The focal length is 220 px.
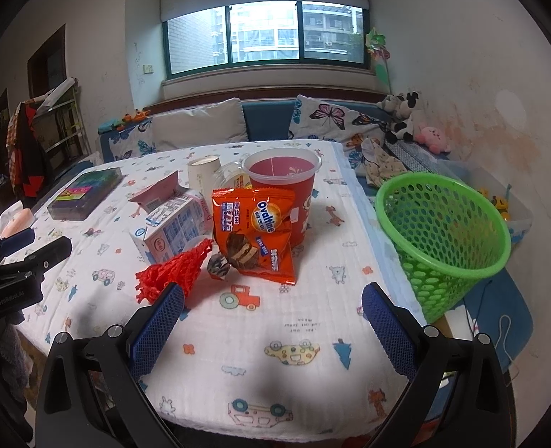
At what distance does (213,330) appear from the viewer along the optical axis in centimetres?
19.9

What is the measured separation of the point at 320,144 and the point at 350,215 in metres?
0.364

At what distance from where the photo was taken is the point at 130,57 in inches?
42.01

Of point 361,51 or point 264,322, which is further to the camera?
point 361,51

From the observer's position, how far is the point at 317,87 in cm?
138.3

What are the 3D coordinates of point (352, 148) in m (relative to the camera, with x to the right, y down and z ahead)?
(0.428, -0.418, 1.128)

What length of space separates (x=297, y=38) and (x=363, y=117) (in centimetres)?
120.1

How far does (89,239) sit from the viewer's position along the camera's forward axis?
317 mm

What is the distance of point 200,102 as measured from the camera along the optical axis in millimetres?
1443

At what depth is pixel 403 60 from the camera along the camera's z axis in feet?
3.476

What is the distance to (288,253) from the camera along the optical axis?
0.239 m

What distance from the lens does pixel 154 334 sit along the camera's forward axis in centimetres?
7.2

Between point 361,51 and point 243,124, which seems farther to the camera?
point 361,51

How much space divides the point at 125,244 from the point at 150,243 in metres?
0.131

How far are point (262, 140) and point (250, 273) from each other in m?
1.209

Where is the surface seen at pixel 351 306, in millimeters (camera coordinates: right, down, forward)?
(82, 89, 215)

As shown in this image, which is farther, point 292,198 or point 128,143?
point 128,143

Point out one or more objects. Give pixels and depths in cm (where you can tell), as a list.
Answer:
- green mesh basket [447,238]
- red mesh net [176,270]
- orange Ovaltine wrapper [258,230]: 21.7 cm
- red cup [303,196]: 24.0 cm
